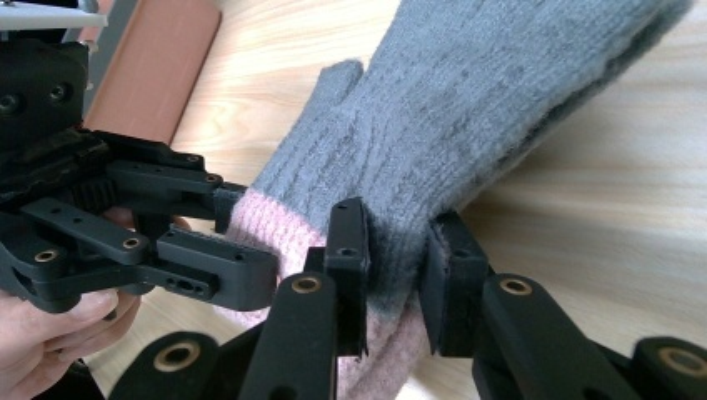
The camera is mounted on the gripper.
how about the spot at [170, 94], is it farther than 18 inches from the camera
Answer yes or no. No
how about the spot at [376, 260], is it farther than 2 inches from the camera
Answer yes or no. Yes
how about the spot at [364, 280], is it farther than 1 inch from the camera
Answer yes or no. Yes
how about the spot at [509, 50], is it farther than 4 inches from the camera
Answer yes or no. No
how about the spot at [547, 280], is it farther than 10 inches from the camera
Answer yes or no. No
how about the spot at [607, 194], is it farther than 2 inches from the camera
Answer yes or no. Yes
